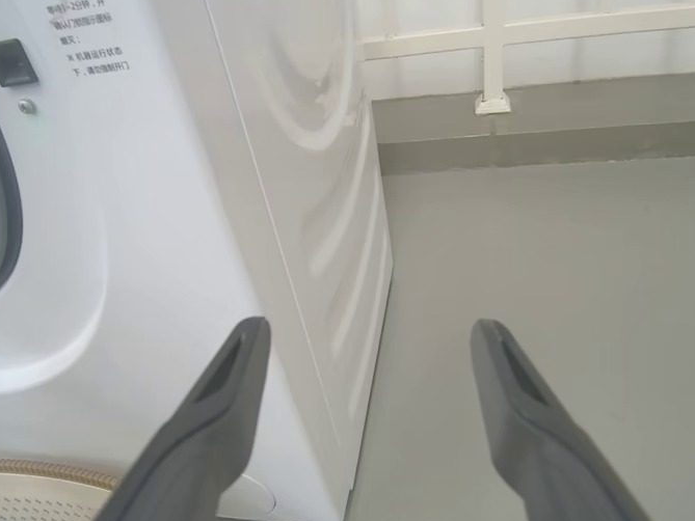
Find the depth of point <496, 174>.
It's roughly 40.9 in from the lens.

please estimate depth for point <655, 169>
Roughly 37.4 in from the viewpoint.

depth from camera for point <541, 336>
It's about 26.2 in away.

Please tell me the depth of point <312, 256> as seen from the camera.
Roughly 16.2 in.

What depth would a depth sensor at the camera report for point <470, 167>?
The camera is 42.4 in from point <470, 167>.

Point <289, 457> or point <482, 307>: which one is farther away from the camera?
The more distant is point <482, 307>.

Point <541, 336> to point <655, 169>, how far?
They're about 19.8 in apart.

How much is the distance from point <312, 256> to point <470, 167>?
It's about 29.4 in.

